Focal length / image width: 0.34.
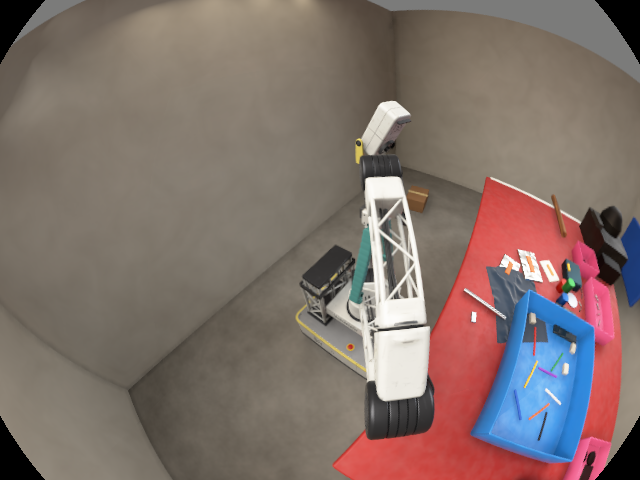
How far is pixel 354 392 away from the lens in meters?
1.202

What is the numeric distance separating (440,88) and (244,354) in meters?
3.712

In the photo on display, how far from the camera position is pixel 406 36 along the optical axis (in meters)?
1.898

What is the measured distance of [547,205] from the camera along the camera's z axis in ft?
3.702

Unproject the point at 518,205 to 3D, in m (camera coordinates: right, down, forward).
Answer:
(1.500, -0.261, 1.170)

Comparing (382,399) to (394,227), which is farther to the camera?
(394,227)

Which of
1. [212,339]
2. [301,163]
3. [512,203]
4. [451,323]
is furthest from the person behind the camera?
[301,163]

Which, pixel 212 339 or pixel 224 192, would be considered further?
pixel 212 339

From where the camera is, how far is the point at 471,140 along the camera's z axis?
2303 mm

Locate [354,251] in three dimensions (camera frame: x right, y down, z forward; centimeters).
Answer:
(33.7, 11.2, 213.2)

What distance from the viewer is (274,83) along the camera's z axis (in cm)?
131.9

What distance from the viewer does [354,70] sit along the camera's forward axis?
183.1cm

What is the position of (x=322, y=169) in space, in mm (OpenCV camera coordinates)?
(25, -709, 2138)

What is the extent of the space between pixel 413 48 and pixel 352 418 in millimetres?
3969

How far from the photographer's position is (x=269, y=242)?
1.987m

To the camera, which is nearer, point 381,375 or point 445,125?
point 381,375

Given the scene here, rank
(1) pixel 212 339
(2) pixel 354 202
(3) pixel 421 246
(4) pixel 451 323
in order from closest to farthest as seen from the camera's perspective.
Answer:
(4) pixel 451 323 → (1) pixel 212 339 → (3) pixel 421 246 → (2) pixel 354 202

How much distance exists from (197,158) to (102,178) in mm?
622

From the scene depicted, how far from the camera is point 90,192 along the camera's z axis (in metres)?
0.706

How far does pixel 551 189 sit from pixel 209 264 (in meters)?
4.076

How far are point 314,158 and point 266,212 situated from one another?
2.272 ft

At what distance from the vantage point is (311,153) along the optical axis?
1930 millimetres

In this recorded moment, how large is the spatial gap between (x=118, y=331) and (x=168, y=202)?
3.498 feet
